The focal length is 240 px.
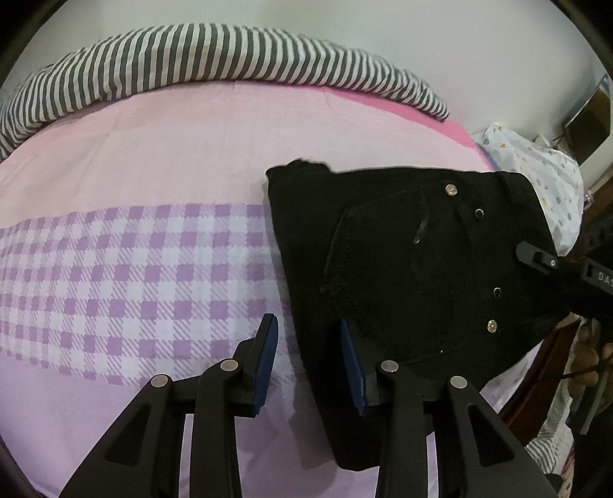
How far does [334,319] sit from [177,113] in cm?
27.8

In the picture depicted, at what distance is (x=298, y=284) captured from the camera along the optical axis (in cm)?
14.4

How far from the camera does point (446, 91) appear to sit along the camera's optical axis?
1.562ft

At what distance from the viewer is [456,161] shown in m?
0.364

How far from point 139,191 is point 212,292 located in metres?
0.114

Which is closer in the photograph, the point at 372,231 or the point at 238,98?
the point at 372,231

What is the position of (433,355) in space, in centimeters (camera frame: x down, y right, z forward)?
(6.3, 8.3, 13.0)

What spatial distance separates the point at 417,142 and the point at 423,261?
295mm

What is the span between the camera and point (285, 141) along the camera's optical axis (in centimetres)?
23.1

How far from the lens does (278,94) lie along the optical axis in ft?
0.906

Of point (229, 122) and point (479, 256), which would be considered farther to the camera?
point (229, 122)

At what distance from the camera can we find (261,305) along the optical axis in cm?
15.5

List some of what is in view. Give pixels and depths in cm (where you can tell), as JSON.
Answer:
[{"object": "black pants", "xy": [421, 260], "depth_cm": 14.5}, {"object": "checked bedsheet", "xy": [134, 268], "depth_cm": 13.6}, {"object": "striped duvet", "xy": [230, 57]}]

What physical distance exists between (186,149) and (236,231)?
109 mm

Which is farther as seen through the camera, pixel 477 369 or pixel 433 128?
pixel 433 128

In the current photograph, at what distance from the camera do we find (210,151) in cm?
19.7

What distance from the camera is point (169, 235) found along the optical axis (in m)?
0.154

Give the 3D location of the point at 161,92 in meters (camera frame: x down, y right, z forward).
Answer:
(-0.229, -0.201, 0.216)
